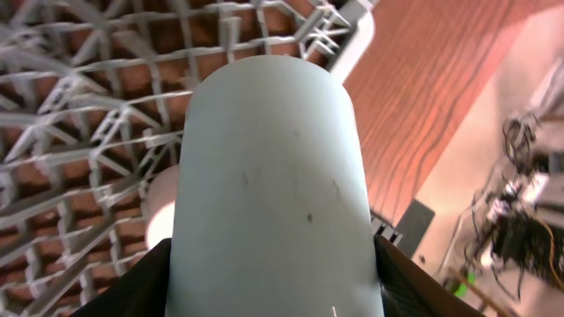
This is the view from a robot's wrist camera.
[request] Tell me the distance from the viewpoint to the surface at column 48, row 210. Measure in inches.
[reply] 10.9 in
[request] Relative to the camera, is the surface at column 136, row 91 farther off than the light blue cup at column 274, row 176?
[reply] yes
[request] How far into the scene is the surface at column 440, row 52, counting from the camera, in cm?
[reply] 34.7 cm
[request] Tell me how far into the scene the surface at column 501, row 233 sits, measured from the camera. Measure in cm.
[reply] 139.5 cm
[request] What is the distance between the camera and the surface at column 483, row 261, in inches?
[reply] 55.9 in
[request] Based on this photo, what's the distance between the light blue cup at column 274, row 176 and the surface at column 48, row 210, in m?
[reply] 0.305 m
